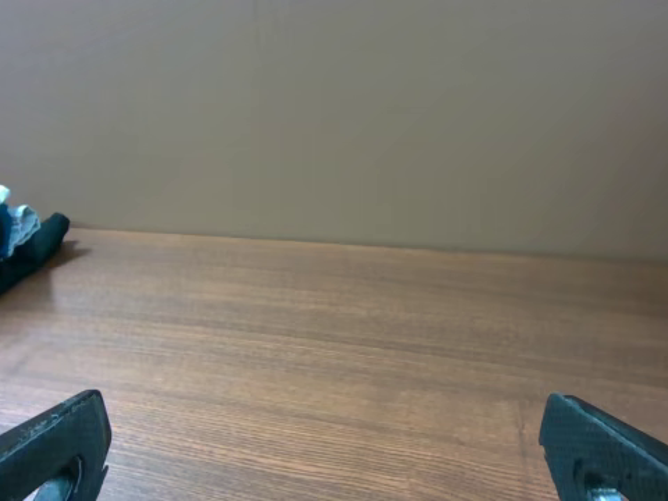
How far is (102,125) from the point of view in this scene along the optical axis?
0.642 meters

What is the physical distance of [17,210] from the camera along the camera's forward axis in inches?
23.58

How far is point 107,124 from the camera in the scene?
0.639 metres

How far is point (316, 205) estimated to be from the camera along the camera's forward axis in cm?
63.1

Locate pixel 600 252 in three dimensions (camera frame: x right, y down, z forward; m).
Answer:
(0.346, 0.003, 0.581)

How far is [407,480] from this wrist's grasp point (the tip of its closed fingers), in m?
0.237

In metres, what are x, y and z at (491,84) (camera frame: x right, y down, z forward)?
(0.181, -0.191, 0.514)

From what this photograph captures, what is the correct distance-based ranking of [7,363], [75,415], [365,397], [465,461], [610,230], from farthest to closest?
1. [610,230]
2. [7,363]
3. [365,397]
4. [465,461]
5. [75,415]

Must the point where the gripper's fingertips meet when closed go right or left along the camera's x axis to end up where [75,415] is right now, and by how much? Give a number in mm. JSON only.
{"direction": "left", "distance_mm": 47}

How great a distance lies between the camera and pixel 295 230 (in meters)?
0.656

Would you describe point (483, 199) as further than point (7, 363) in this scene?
Yes

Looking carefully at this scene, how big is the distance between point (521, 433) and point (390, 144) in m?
0.368

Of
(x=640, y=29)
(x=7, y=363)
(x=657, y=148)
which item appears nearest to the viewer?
(x=7, y=363)

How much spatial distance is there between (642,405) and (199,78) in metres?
0.586

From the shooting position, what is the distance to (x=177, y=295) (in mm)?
524

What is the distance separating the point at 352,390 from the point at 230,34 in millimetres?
440

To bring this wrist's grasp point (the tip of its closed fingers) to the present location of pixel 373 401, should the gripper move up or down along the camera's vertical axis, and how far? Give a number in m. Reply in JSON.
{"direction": "down", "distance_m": 0.087}

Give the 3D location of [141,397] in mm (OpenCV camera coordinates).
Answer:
(-159, 122, 373)

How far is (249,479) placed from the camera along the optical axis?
300 millimetres

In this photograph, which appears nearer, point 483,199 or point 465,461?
point 465,461

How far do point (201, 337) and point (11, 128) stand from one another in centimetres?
49.8

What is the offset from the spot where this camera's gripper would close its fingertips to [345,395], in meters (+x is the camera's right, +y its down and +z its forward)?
(0.010, 0.084, 0.274)

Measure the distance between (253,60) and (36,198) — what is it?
17.55 inches

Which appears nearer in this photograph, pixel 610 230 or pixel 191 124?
pixel 610 230

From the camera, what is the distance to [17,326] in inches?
18.71

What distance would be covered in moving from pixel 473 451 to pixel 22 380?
1.252ft

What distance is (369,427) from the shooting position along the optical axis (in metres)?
0.337
